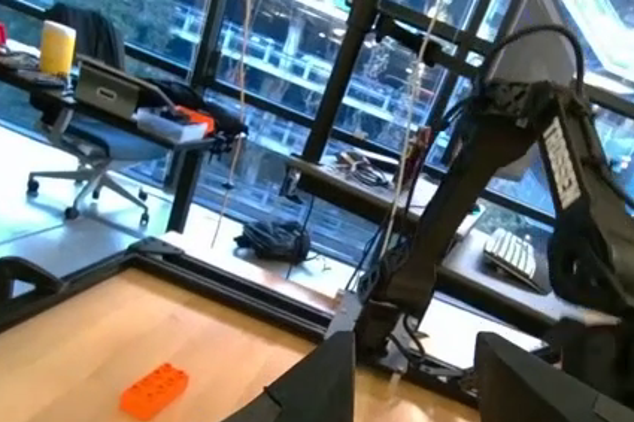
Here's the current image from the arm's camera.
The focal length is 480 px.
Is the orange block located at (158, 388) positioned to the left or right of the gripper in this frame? left
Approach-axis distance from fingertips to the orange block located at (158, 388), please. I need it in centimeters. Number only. 31.3
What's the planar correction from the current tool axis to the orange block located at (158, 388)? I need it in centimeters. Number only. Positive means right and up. (-21.9, -21.6)
